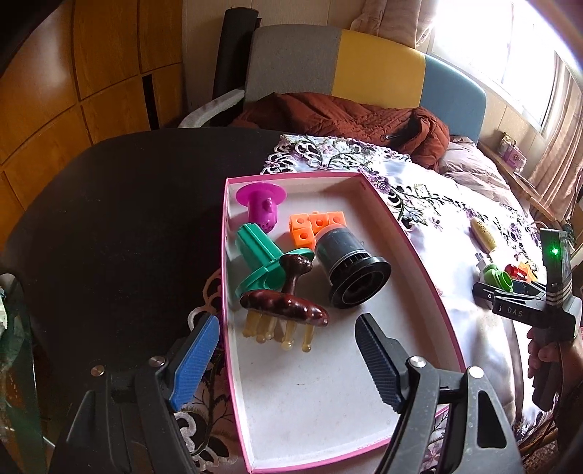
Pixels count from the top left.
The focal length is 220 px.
Estimate how far from the lens point x=393, y=112 is. Answer in inches. A rough figure will do. 24 inches.
Along the viewing direction, how far away is the pink-rimmed box at x=398, y=261 (inches)? A rough figure will do. 9 inches.
